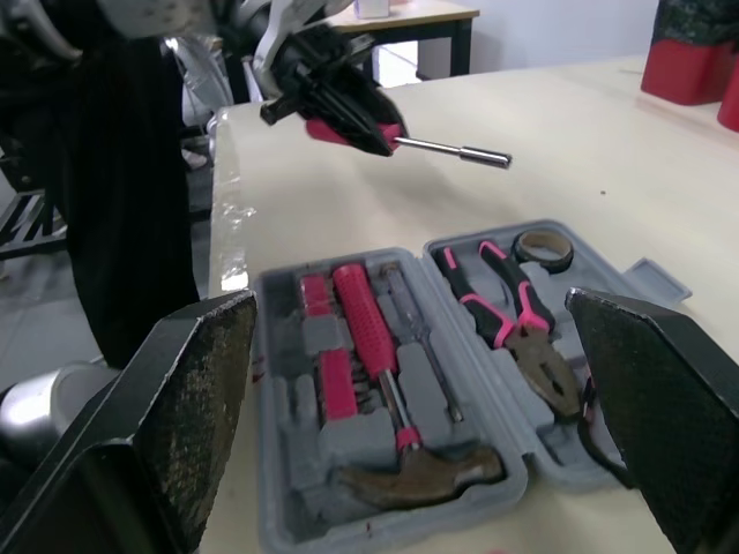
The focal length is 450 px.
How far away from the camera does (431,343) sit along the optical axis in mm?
270

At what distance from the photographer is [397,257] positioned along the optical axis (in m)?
0.331

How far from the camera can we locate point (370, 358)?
257 millimetres

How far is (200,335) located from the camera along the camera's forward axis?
7.0cm

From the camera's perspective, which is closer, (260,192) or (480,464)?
(480,464)

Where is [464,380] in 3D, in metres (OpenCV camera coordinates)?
(0.051, 0.056, 0.245)

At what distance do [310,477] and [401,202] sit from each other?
28.9 centimetres

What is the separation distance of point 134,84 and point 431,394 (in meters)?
0.787

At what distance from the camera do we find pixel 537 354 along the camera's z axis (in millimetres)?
255

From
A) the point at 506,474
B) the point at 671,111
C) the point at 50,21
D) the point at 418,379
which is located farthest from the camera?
the point at 671,111

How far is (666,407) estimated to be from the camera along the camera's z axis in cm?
6.9

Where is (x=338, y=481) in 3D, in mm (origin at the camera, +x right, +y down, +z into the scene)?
(-15, 95, 209)

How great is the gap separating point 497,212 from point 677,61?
42.2 centimetres

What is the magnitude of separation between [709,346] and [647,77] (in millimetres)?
751

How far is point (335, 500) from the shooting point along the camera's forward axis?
0.668 feet

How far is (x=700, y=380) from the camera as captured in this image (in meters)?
0.062

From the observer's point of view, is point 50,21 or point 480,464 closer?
point 480,464

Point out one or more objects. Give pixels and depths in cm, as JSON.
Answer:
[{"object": "hammer", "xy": [367, 339], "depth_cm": 26.6}]
